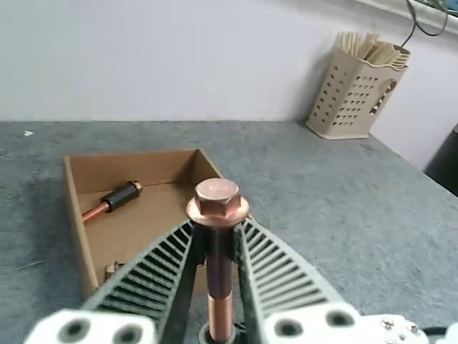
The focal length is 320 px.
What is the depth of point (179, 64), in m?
0.479
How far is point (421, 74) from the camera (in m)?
0.778
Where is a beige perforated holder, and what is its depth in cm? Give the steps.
Pixel: (361, 86)
Edge pixels: (338, 138), (369, 63)
Size in the image = sqrt((369 - 338)^2 + (138 - 63)^2) = 81 px
True size: about 15.6 cm
Distance = focal length * true size / size in the image = 320 * 15.6 / 81 = 61.6 cm
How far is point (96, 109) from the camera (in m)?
0.458
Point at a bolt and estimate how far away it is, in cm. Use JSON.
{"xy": [218, 208], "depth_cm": 10.6}
